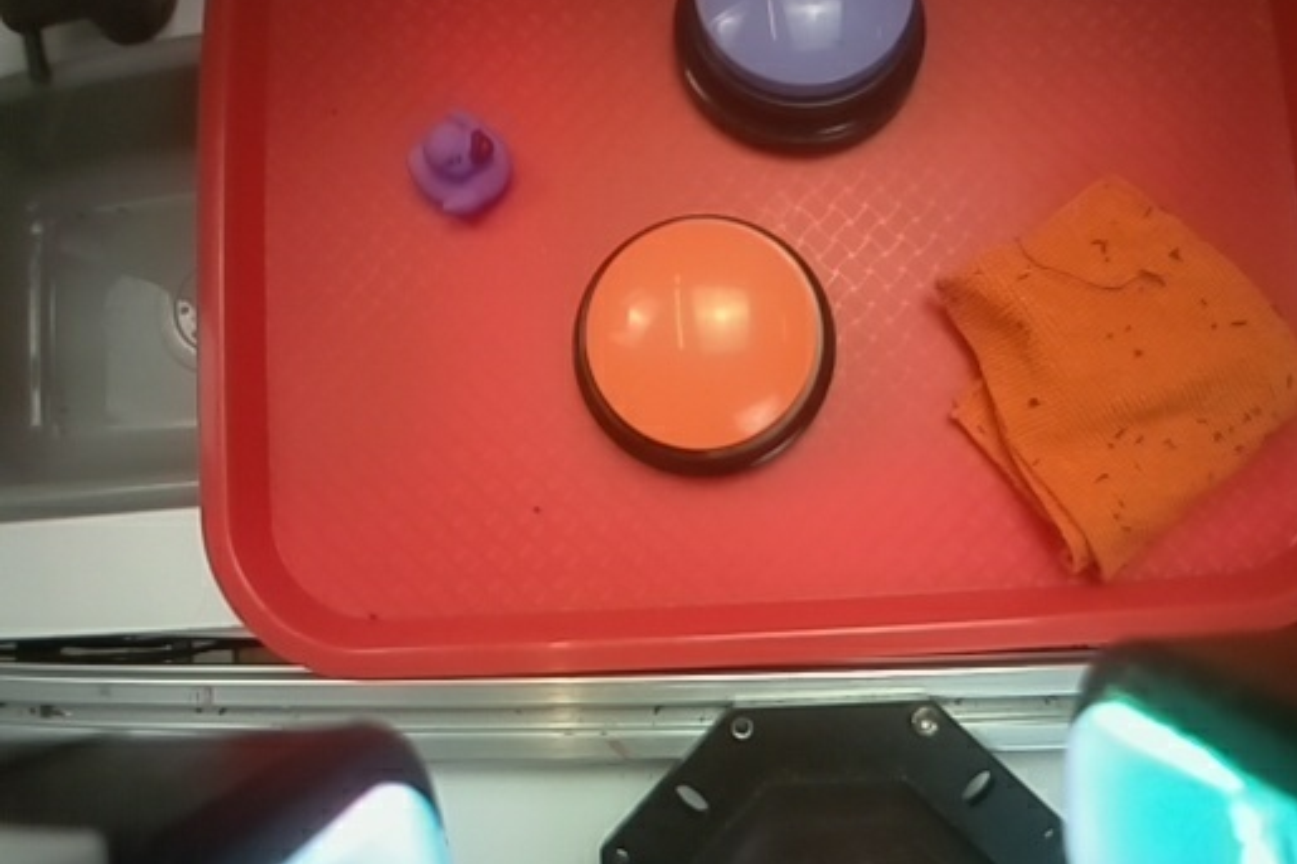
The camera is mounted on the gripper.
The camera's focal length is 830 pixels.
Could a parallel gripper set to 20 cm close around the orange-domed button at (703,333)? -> yes
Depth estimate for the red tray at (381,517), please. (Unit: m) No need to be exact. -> 0.28 m or so.
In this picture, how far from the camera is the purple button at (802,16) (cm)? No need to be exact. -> About 26 cm.
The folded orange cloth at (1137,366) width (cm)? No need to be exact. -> Roughly 10 cm.
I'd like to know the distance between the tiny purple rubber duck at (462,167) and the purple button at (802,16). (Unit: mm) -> Straight line: 121 mm.
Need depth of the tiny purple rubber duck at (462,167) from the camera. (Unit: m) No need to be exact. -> The camera is 0.27 m from the tiny purple rubber duck at (462,167).
